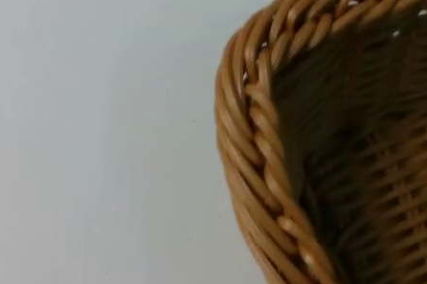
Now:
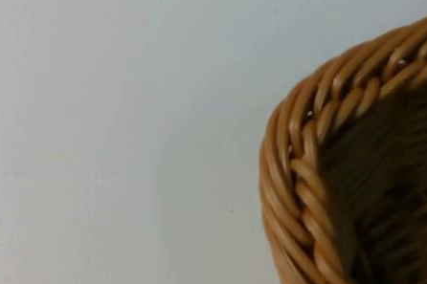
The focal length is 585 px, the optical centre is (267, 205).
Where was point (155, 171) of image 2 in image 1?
[120, 88]
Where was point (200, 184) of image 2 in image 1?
[164, 105]
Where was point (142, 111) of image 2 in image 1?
[110, 29]
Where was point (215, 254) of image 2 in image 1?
[174, 172]
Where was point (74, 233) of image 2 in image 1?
[37, 140]
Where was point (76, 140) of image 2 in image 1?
[43, 50]
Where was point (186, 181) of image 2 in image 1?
[150, 100]
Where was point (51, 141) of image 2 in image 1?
[18, 49]
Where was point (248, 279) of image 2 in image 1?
[204, 198]
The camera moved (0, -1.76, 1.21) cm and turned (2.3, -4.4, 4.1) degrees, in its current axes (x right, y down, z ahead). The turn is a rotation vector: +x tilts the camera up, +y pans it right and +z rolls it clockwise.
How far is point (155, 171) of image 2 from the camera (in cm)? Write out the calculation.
Same point in image 1: (120, 88)
Lens distortion: small
Without the rotation = (120, 88) rotated by (-2.3, 4.4, -4.1) degrees = (161, 123)
Shift in y = 123 - 171 = -48 px
Pixels from centre = 123 - 205 = -82 px
Depth = (focal length × move down - pixels from centre × move ahead) / shift = (585 × (-1.76) - (-82) × 1.21) / (-48) = (-1029.6 - (-99.22)) / (-48) = -930.38 / (-48) = 19.4 cm
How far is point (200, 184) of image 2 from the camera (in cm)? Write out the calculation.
Same point in image 1: (164, 105)
Lens distortion: small
Without the rotation = (164, 105) rotated by (-2.3, 4.4, -4.1) degrees = (204, 136)
Shift in y = 136 - 184 = -48 px
Pixels from centre = 136 - 205 = -69 px
Depth = (focal length × move down - pixels from centre × move ahead) / shift = (585 × (-1.76) - (-69) × 1.21) / (-48) = (-1029.6 - (-83.49)) / (-48) = -946.11 / (-48) = 19.7 cm
